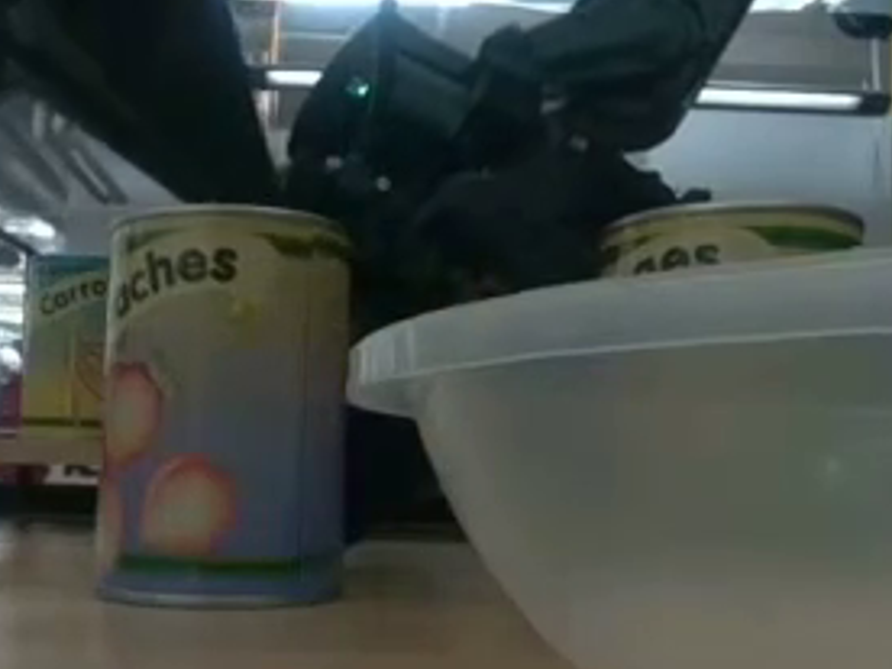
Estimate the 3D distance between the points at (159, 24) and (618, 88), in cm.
21.1
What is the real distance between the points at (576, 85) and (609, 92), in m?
0.013
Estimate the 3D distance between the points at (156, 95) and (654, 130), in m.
0.246
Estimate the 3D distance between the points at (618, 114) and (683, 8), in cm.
4.5
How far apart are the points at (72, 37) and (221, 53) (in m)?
0.037
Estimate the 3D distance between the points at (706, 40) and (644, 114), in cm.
3.4
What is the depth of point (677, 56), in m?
0.400
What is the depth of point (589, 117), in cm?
42.4
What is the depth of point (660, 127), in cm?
42.9
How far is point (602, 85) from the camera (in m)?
0.405
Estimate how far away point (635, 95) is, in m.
0.403
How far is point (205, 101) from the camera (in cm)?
25.8
